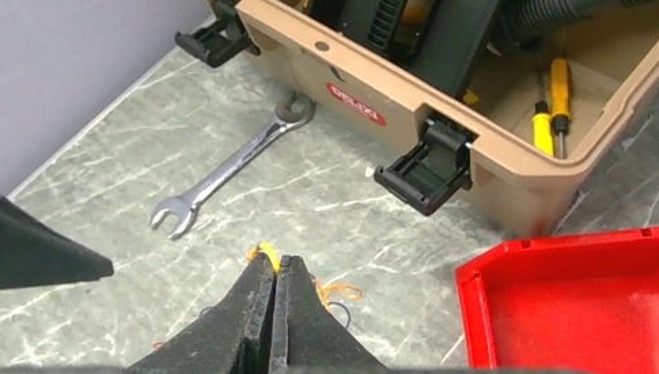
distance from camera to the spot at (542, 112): 0.60 m
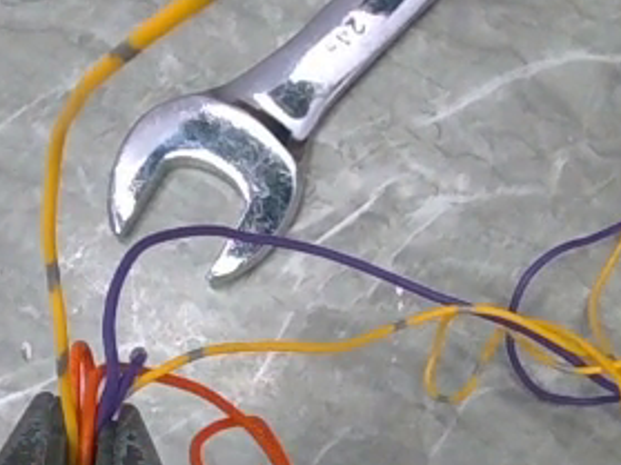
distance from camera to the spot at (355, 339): 0.25 m
